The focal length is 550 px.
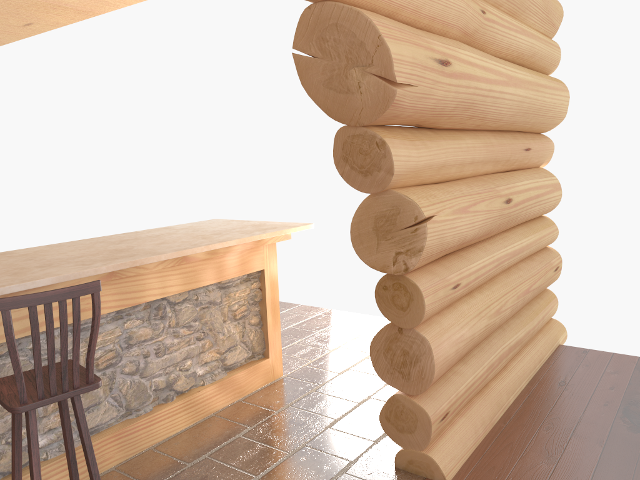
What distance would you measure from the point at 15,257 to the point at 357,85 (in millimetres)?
2454

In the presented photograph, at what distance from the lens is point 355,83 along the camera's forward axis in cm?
253

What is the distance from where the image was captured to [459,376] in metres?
3.45

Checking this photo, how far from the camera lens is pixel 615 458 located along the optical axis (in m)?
3.24

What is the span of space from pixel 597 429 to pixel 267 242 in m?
2.62

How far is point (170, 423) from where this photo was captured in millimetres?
3711

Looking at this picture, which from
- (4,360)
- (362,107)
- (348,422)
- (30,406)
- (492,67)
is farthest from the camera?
(348,422)

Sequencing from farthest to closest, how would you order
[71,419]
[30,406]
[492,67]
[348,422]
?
[348,422] → [492,67] → [71,419] → [30,406]

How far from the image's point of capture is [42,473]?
301cm

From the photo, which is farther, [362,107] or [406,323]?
[406,323]

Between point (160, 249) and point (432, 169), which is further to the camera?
point (160, 249)

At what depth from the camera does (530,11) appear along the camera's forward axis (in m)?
4.28

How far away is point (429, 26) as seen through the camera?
9.99 ft

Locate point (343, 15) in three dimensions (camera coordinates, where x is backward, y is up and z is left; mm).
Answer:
(-2360, 954, -100)

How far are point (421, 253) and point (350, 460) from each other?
4.57 feet

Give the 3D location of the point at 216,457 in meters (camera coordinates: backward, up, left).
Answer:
(-3.43, -1.34, 0.64)

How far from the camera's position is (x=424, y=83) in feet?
8.71

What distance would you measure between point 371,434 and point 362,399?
523 millimetres

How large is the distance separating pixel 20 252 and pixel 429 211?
2.72 meters

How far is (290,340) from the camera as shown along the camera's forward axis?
18.3ft

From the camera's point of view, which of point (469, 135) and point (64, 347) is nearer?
point (64, 347)

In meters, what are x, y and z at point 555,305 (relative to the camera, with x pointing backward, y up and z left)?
(-5.29, -0.63, -2.24)

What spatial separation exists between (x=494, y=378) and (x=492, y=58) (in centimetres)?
224
